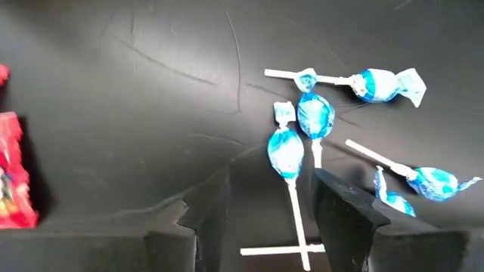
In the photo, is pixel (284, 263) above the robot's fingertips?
No

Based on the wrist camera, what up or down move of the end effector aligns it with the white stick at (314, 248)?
Down: 5.7 cm

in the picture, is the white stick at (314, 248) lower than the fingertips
Yes

